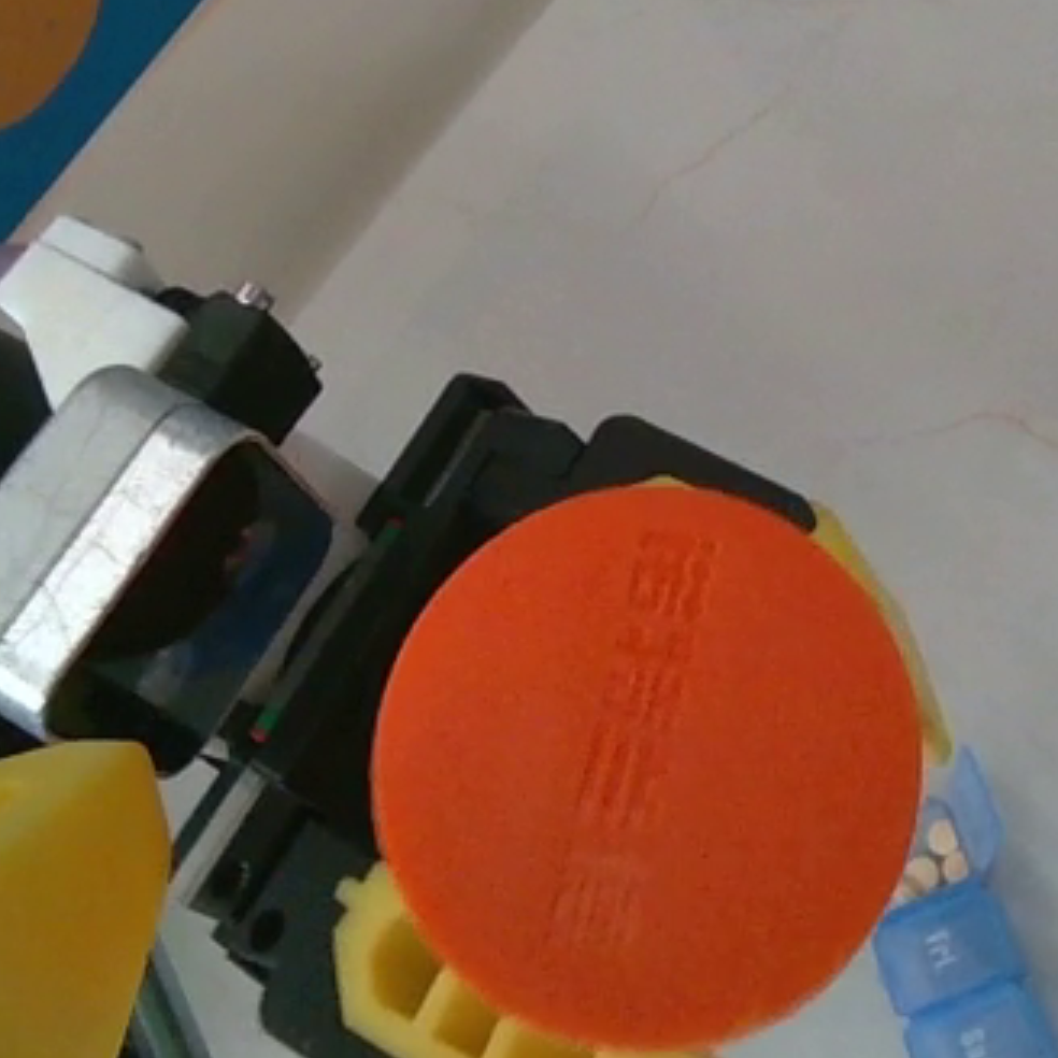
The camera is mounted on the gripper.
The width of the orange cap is 4.8 centimetres.
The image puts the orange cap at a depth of 11.3 centimetres.
